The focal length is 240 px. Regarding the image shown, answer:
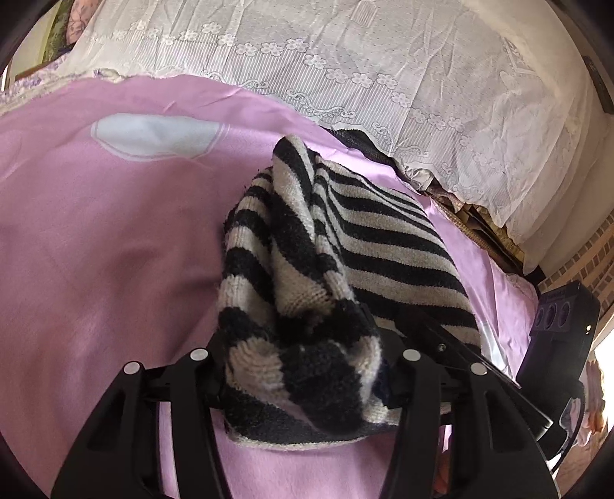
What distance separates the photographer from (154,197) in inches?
5.92

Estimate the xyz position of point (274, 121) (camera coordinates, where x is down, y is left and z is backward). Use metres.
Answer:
(-0.222, 0.052, -0.358)

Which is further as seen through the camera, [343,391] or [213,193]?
[213,193]

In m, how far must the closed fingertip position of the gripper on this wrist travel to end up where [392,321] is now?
0.05

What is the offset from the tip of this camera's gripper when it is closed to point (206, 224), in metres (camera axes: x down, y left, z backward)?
(-0.054, 0.070, -0.027)

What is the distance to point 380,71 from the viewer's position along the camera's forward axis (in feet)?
1.38

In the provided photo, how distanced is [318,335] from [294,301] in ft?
0.05

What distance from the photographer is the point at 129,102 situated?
217 mm

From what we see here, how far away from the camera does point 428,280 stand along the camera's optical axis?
14.7 centimetres

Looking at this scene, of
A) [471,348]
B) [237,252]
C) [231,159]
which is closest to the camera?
[237,252]

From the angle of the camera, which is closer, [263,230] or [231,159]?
[263,230]

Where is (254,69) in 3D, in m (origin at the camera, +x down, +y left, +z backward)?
(-0.431, 0.119, -0.427)

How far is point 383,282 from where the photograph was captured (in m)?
0.15

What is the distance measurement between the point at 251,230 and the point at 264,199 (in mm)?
22

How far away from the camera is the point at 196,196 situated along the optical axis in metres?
0.17

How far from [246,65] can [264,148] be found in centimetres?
35.8

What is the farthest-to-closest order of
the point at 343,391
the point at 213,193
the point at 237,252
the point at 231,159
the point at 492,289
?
the point at 492,289
the point at 231,159
the point at 213,193
the point at 237,252
the point at 343,391

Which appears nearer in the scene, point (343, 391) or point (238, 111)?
point (343, 391)

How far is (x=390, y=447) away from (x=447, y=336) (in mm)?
80

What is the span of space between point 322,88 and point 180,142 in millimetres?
412

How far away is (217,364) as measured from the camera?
0.08 m

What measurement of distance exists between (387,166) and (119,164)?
0.47 meters

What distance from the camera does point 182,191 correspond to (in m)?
0.17

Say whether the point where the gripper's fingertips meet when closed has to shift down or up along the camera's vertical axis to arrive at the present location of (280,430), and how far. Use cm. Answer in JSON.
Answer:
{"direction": "down", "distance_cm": 2.7}

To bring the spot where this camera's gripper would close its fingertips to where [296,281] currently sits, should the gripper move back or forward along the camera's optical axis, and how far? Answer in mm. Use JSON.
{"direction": "back", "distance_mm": 49}

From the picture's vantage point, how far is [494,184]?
51.0 centimetres

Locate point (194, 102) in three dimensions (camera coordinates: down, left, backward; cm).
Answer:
(-24.5, 18.1, -30.1)
